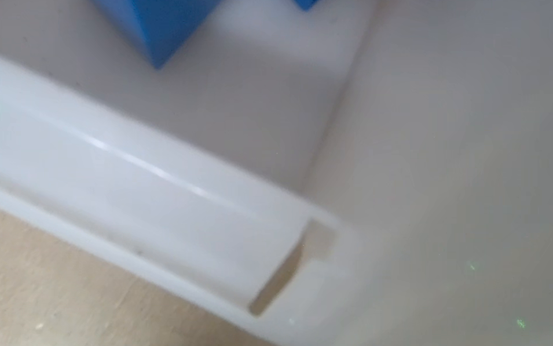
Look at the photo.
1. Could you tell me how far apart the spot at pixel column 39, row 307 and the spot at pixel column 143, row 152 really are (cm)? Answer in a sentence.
As the crow flies, the spot at pixel column 39, row 307 to the spot at pixel column 143, row 152 is 6.7 centimetres.
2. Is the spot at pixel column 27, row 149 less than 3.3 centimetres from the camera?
No
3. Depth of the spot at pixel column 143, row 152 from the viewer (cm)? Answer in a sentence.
The distance between the lens and the spot at pixel column 143, row 152 is 5.3 centimetres.
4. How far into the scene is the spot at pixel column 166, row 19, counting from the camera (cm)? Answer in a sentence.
The z-distance from the camera to the spot at pixel column 166, row 19 is 7.9 centimetres.
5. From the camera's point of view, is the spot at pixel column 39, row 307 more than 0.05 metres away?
Yes
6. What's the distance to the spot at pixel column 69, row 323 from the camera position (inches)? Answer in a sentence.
The distance from the camera to the spot at pixel column 69, row 323 is 3.6 inches.
